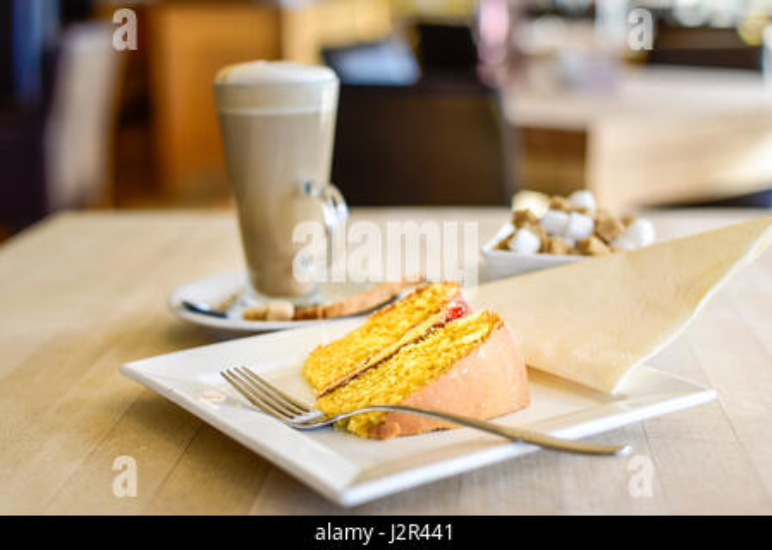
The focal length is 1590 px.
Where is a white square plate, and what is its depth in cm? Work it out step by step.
Position in the image: (386, 459)
Endpoints: (122, 372), (710, 397)
Size in pixels = √((710 - 122)² + (397 - 372)²) = 589 px
True size ≈ 25.7 cm
Depth = focal length · true size / size in pixels = 1590 · 25.7 / 589 = 69.4 cm
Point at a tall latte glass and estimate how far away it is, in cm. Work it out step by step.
Position in the image: (279, 164)
Endpoints: (275, 62), (284, 296)
Size in pixels = √((284 - 275)² + (296 - 62)²) = 234 px
True size ≈ 13.4 cm
Depth = focal length · true size / size in pixels = 1590 · 13.4 / 234 = 91.1 cm
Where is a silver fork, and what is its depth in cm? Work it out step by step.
Position in the image: (320, 418)
Endpoints: (220, 373), (630, 449)
Size in pixels = √((630 - 220)² + (449 - 373)²) = 417 px
True size ≈ 19.1 cm
Depth = focal length · true size / size in pixels = 1590 · 19.1 / 417 = 72.8 cm
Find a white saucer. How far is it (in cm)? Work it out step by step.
Position in the image: (236, 286)
Endpoints: (167, 303), (372, 286)
Size in pixels = √((372 - 167)² + (303 - 286)²) = 206 px
True size ≈ 12.2 cm
Depth = focal length · true size / size in pixels = 1590 · 12.2 / 206 = 94.2 cm
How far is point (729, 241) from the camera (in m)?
0.73
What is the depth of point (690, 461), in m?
0.69
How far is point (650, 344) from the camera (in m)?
0.73
